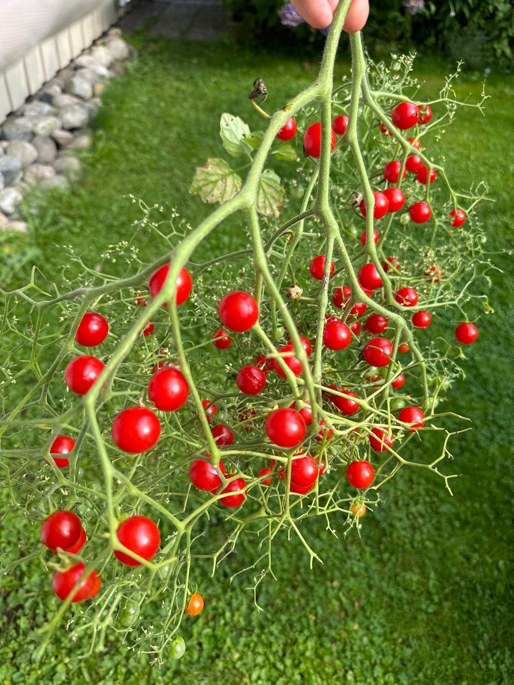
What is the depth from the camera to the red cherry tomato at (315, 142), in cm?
31.9
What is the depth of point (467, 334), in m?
0.443
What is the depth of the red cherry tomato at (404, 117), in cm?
38.2
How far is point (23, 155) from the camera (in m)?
1.060
